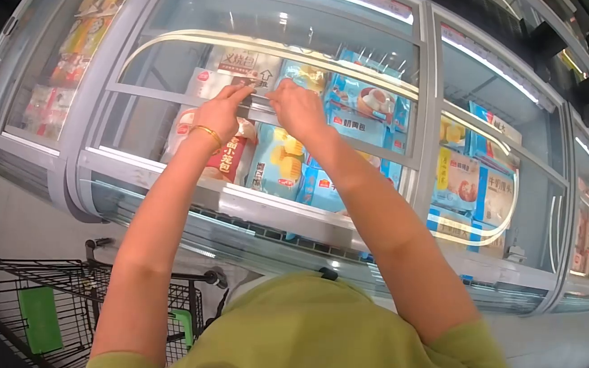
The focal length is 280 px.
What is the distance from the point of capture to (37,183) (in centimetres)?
49.4

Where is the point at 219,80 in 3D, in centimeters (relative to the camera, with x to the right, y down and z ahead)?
(-22.0, -31.7, 77.0)

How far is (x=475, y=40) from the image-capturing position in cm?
63.5

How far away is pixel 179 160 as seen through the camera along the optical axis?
34.8cm

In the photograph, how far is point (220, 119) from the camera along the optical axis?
15.86 inches

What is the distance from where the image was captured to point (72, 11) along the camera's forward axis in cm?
89.0

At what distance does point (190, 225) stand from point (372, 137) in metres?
0.596

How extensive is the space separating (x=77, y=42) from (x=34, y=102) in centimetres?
37.3

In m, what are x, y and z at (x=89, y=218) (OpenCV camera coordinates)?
(-0.533, 0.091, 0.569)

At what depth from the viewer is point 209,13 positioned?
31.38 inches

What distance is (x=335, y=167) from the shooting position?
1.176 feet

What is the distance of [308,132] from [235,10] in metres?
0.842

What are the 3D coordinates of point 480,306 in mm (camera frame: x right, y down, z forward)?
(619, 387, 677)

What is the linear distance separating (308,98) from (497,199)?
951 millimetres

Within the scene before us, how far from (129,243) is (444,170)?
94.9 cm

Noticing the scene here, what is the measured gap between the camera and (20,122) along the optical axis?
0.778m

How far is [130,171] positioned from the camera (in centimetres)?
46.8

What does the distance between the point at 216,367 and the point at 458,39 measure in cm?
93.5
